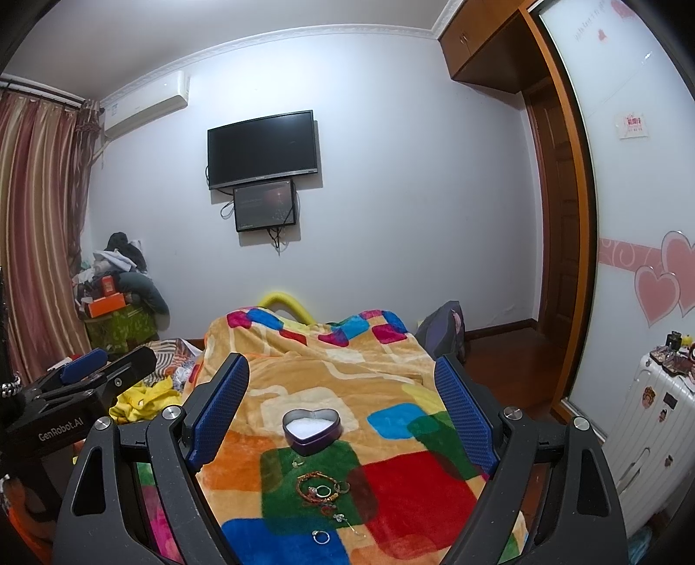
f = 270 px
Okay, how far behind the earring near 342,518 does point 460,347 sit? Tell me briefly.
Along the optical axis, point 460,347 is offset behind the earring near 342,518 by 1.30 m.
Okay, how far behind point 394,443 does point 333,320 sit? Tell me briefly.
Along the optical axis, point 333,320 is offset behind point 394,443 by 1.43 m.
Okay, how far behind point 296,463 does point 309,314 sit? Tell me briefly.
Along the optical axis, point 309,314 is offset behind point 296,463 by 1.41 m.
